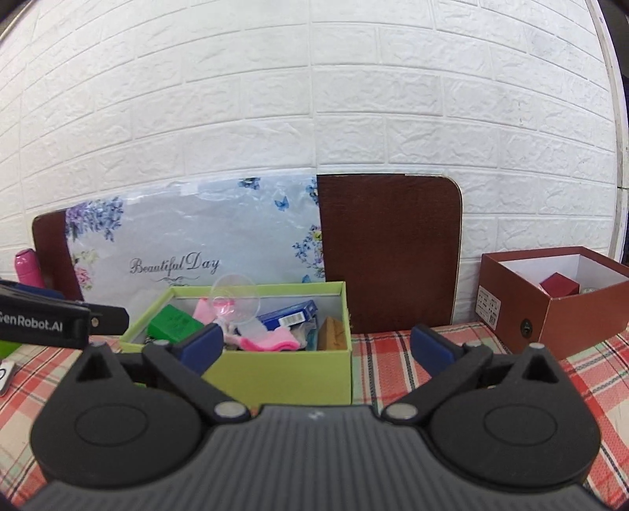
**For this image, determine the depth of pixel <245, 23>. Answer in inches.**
Maybe 13.2 inches.

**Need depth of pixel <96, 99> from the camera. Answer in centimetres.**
It's about 36.2 centimetres away.

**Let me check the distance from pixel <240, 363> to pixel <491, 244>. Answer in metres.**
They're about 0.423 metres apart.

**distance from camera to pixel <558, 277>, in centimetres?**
42.0 centimetres, roughly.

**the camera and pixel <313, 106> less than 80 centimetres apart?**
Yes.

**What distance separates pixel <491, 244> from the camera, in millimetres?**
The depth is 429 millimetres.

